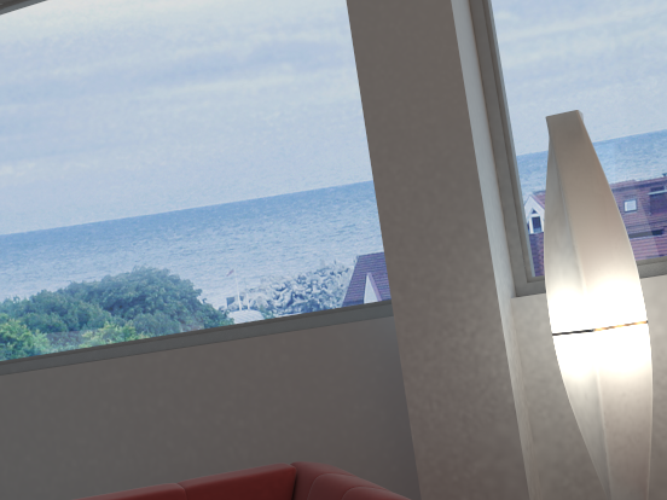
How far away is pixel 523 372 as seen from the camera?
13.2 ft

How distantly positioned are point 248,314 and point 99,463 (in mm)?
949

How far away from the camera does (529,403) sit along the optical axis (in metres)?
4.01

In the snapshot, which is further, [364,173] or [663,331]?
[364,173]

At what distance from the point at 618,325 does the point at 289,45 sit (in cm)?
190

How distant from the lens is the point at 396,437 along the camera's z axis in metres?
4.19

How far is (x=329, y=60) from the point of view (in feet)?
14.7

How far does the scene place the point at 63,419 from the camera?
4777 millimetres

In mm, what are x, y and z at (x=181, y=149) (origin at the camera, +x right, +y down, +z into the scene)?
(-671, -446, 4733)

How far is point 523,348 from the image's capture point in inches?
158

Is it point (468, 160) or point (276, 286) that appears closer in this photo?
point (468, 160)

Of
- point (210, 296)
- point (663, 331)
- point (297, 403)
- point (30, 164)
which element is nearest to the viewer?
point (663, 331)

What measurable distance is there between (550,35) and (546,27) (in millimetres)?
37

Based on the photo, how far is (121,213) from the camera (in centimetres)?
484

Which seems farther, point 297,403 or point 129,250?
point 129,250

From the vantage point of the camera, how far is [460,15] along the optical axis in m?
4.06

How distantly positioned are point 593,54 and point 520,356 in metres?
1.17

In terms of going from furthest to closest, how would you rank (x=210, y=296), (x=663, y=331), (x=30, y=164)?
1. (x=30, y=164)
2. (x=210, y=296)
3. (x=663, y=331)

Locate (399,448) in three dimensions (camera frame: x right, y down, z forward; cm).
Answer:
(26, 78, 419)

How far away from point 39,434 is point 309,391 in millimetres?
1360

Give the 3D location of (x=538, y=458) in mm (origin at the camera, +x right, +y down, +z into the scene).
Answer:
(760, 775, 3988)

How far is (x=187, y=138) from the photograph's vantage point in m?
4.72

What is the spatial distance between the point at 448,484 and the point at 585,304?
0.90 m
